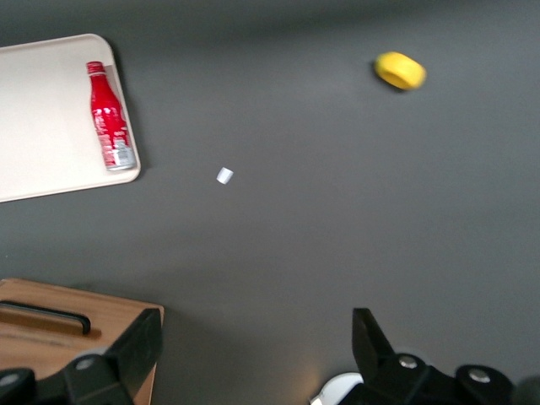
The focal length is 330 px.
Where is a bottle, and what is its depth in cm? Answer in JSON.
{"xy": [110, 122], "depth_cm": 58.9}
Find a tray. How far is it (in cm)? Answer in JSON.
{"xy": [49, 143], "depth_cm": 62.5}
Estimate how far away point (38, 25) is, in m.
0.580
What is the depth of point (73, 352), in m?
0.516
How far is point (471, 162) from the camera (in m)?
0.647
